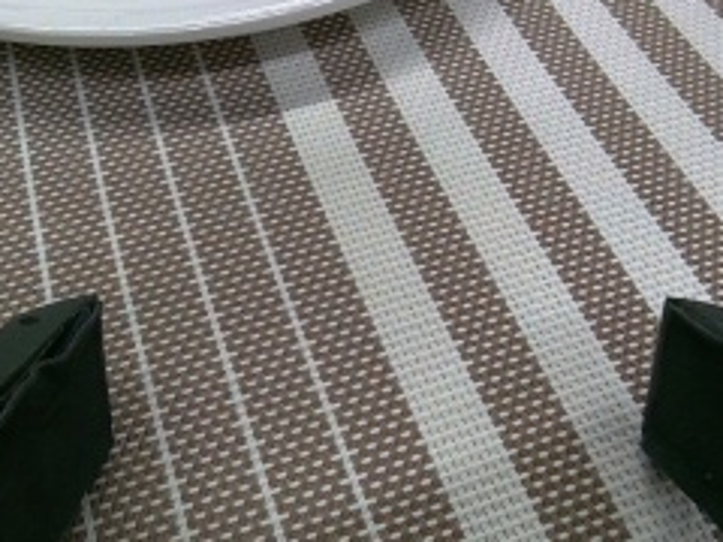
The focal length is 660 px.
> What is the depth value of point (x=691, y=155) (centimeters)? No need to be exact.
13
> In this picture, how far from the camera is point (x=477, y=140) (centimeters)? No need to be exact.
13
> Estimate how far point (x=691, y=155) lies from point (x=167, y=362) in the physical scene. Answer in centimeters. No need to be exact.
11
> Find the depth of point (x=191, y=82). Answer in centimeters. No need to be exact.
14
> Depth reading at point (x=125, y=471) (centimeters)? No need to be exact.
9
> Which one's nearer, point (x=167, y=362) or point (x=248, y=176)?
point (x=167, y=362)
